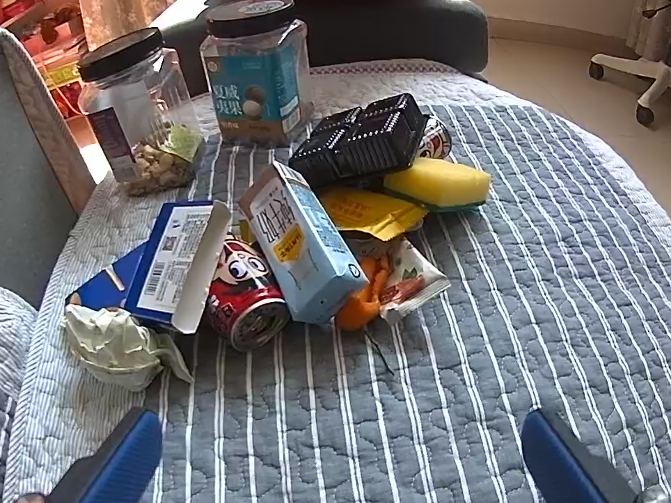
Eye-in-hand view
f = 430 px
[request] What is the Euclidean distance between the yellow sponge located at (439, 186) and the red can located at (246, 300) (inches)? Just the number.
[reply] 6.7
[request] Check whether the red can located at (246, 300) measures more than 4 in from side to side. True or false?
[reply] false
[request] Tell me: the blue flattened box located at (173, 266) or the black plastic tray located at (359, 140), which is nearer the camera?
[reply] blue flattened box
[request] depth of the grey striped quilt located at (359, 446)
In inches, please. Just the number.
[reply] 10.1
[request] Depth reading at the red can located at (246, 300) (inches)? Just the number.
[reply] 10.8
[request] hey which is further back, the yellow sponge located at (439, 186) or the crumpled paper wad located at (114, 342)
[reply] yellow sponge
